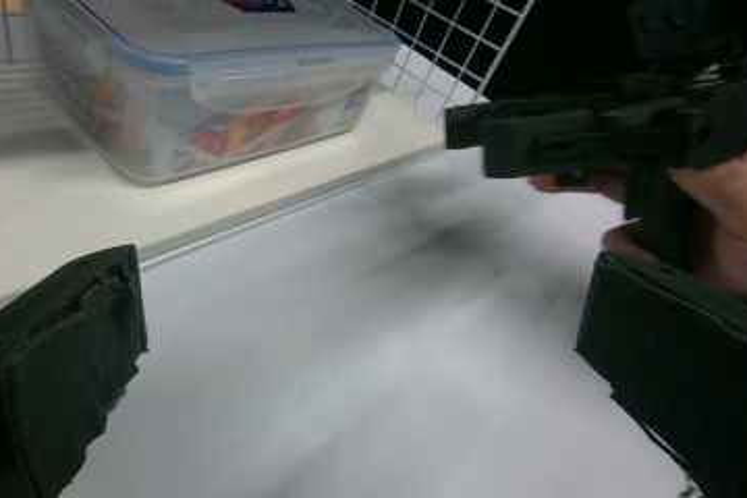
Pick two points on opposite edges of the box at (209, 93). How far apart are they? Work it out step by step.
True span ≈ 18.5 cm
Opposite edges: (52, 93), (370, 93)
Apparent span = 370 − 52 = 318 px
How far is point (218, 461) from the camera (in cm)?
15.5
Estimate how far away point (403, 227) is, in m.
0.29
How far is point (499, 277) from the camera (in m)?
0.29
